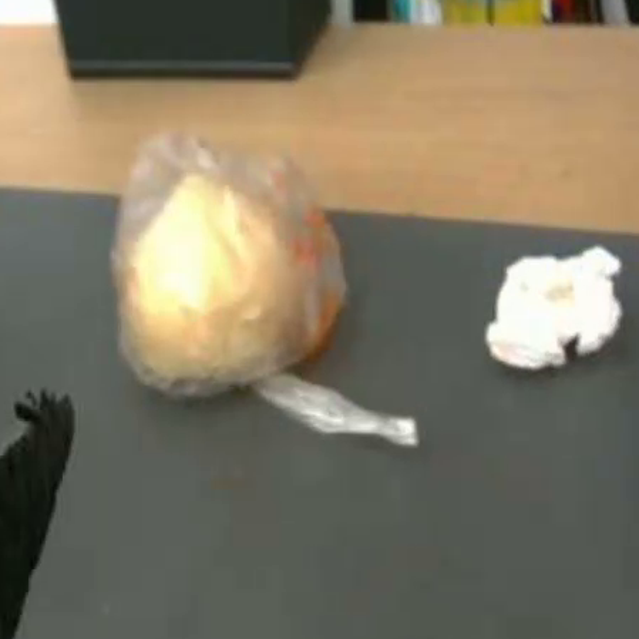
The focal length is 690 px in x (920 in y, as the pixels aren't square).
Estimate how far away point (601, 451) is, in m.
0.26
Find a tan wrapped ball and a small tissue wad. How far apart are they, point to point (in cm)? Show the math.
Tan wrapped ball: at (228, 265), depth ≈ 27.4 cm
Small tissue wad: at (557, 308), depth ≈ 28.6 cm
Gap across the image ≈ 13.5 cm
Depth gap = 28.6 − 27.4 = 1.2 cm
Straight-line distance = √(gap across the image² + depth gap²) = √(13.5² + 1.2²) = 13.6 cm
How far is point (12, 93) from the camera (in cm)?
57.7
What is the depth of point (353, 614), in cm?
22.2
